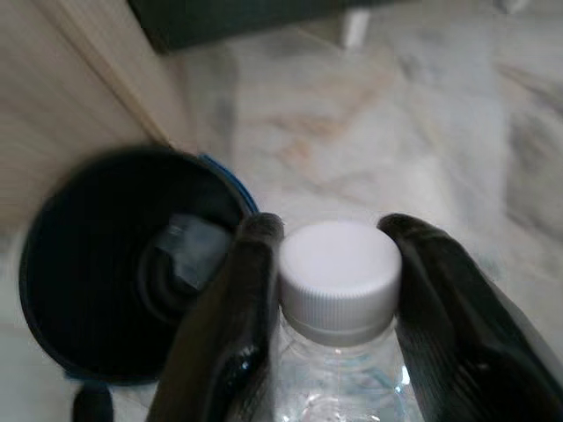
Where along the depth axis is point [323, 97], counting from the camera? 82.8 centimeters
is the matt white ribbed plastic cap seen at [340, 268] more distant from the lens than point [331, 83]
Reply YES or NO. NO
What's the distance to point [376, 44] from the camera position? 85.2 centimeters
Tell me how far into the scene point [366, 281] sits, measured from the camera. 7.3 centimeters
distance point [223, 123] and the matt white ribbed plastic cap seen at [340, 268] 78.5 centimeters
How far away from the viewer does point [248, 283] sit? 6.2 centimeters
